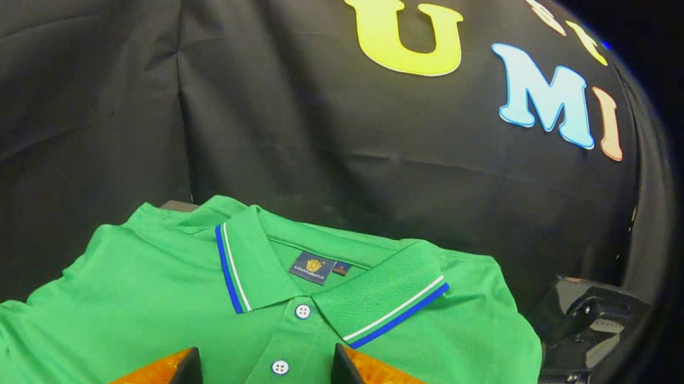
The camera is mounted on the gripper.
Estimate how far from the lens the spot at pixel (76,156) is. (in inches)
Answer: ~15 in
What's the depth of the spot at pixel (352,315) in this frame in inches?
Answer: ~6 in
how far apart the spot at pixel (76,156) and the spot at pixel (259,199)
(in inches)
Answer: ~21 in
